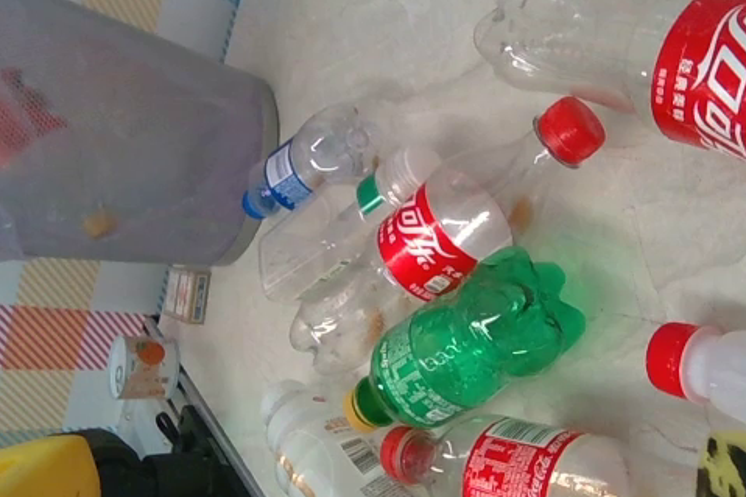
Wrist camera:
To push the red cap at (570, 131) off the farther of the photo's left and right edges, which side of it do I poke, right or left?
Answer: right
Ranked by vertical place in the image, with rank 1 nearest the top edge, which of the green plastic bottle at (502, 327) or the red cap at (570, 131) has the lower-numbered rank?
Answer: the red cap
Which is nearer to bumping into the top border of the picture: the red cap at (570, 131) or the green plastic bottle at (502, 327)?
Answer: the red cap
